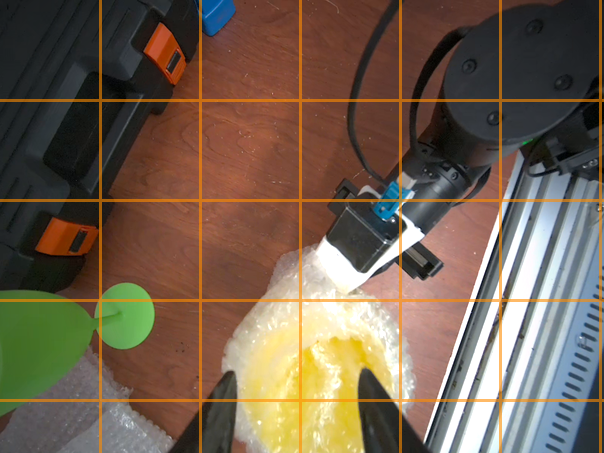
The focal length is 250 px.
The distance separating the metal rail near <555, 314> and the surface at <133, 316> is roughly 50.1 centimetres.
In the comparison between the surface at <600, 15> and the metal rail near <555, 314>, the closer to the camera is the surface at <600, 15>.
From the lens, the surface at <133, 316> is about 31.0 centimetres away.
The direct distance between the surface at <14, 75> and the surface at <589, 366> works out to 69.2 centimetres.
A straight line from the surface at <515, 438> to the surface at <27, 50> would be 65.9 centimetres long.
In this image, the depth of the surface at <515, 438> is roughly 28.2 centimetres.
